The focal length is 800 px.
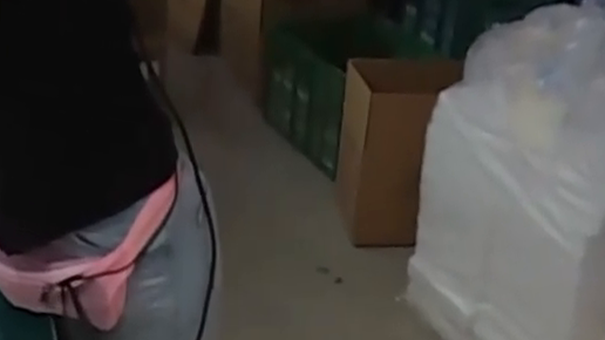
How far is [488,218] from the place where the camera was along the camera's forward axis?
73.40 inches

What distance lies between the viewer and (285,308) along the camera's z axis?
6.736 ft

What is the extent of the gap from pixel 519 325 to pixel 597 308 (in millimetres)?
255

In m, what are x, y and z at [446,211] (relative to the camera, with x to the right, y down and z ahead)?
(0.342, 0.099, 1.917)

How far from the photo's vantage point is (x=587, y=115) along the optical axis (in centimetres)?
165.2

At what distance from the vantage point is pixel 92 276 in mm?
891

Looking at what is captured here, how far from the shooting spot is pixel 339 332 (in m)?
1.960

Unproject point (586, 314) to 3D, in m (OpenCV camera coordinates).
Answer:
(0.576, 0.293, 1.635)

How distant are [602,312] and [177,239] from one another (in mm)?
1055

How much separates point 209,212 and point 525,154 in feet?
3.231

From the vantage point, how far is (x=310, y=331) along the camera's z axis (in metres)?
1.932

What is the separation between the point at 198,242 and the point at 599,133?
0.970 meters

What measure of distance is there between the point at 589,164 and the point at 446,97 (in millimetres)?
407

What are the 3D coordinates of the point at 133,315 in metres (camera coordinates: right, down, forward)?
(-0.202, 0.174, 0.960)

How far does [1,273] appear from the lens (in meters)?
0.932

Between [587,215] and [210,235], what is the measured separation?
0.854 metres

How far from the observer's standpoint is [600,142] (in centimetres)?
159.9

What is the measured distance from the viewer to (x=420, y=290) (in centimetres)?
206.3
